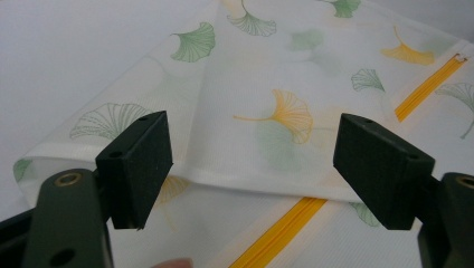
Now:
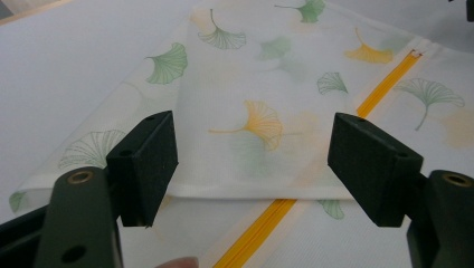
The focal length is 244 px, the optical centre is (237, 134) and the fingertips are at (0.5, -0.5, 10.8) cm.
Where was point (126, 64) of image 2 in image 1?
[151, 38]
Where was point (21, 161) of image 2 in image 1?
[31, 127]
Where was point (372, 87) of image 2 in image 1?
[412, 88]
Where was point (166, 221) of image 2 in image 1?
[181, 209]
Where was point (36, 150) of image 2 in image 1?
[47, 117]
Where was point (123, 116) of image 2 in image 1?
[143, 91]
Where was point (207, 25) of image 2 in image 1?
[237, 8]
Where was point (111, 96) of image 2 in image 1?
[132, 69]
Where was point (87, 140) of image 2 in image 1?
[103, 111]
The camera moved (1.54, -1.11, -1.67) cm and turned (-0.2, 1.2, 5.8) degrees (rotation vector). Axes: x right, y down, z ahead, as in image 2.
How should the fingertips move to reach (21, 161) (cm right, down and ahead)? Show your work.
Same point in image 1: (31, 127)
Lens distortion: small
With the camera's turn undone = (31, 127) rotated by (0.2, -1.2, -5.8) degrees = (22, 148)
Parallax in y = 148 − 161 = -13 px
Pixels from centre = 148 − 134 = 14 px
Depth = (focal length × move down − pixels from centre × move ahead) ÷ parallax = (244 × (-1.11) − 14 × (-1.67)) ÷ (-13) = (-270.84 − (-23.38)) ÷ (-13) = -247.46 ÷ (-13) = 19.0 cm
Right of the camera ≈ -17.0 cm
Down from the camera ≈ 2.2 cm
Offset = (right, down, depth) − fingertips = (-17.0, 2.2, 19.0) − (0.5, -0.5, 10.8) = (-17.5, 2.7, 8.2) cm
Between the fingers? no
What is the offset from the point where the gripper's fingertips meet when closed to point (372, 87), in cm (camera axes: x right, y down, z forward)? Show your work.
Same point in image 1: (412, 88)
Lens distortion: small
With the camera's turn undone = (412, 88) rotated by (0.2, -1.2, -5.8) degrees = (399, 71)
Parallax in x = 399 − 372 = 27 px
Pixels from centre = 399 − 237 = 162 px
Depth = (focal length × move right − pixels from centre × move ahead) ÷ parallax = (244 × 1.54 − 162 × (-1.67)) ÷ 27 = (375.76 − (-270.54)) ÷ 27 = 646.3 ÷ 27 = 23.9 cm
Right of the camera ≈ 13.4 cm
Down from the camera ≈ -4.6 cm
Offset = (right, down, depth) − fingertips = (13.4, -4.6, 23.9) − (0.5, -0.5, 10.8) = (12.9, -4.1, 13.1) cm
Between the fingers? no
